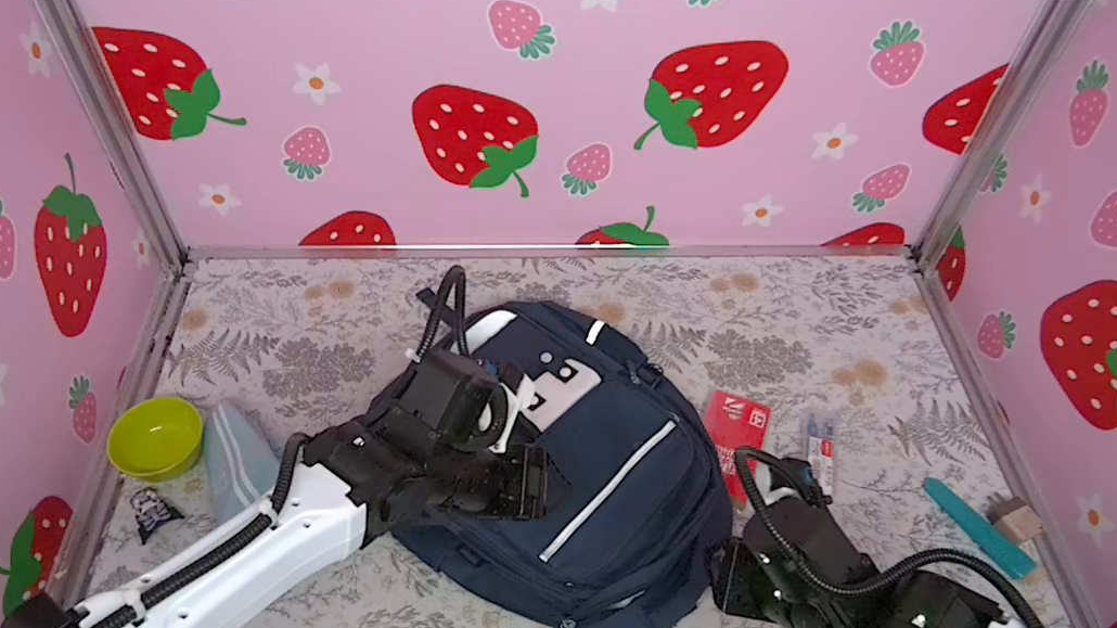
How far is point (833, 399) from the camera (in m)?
1.075
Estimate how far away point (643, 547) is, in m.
0.866
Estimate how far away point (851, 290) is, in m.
1.200
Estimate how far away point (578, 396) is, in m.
0.982
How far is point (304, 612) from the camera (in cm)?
88.7
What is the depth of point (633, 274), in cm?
122.1
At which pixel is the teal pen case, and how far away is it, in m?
(952, 503), 0.969 m
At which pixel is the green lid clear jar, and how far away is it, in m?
(175, 435), 0.995 m
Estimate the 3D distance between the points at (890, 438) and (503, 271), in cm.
59.0
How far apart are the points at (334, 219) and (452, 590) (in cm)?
61.9
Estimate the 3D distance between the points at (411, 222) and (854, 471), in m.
0.729
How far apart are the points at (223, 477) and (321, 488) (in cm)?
45.5
